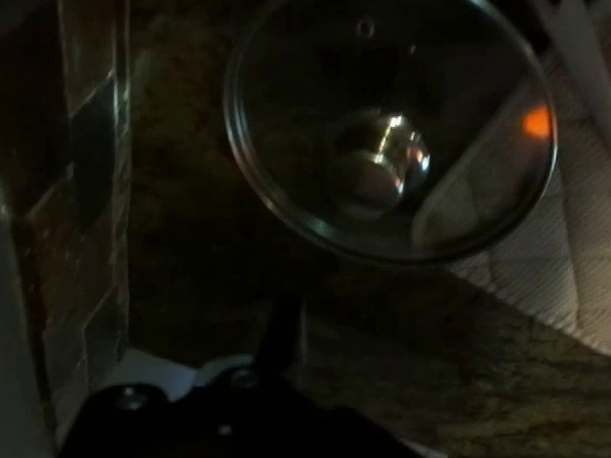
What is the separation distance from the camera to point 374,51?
13.28 inches

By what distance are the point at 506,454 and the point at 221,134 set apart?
1.295ft

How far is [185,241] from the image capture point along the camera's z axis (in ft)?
1.610

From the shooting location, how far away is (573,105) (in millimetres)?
318

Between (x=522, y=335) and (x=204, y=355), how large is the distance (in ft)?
0.953

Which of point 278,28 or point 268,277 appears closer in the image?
point 278,28

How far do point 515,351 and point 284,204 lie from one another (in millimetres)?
210

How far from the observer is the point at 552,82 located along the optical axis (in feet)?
1.031

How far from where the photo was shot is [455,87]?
335mm

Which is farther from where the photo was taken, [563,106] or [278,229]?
[278,229]

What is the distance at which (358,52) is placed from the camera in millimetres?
341

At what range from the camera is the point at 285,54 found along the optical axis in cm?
35.4

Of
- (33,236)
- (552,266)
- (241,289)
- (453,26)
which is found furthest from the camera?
(241,289)

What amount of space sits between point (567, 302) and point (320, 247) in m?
0.174

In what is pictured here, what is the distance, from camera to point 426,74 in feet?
1.103

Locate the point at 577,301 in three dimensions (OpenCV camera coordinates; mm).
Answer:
(180, 48, 405)

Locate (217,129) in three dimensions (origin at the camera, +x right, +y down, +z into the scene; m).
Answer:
(-0.055, -0.063, 0.409)

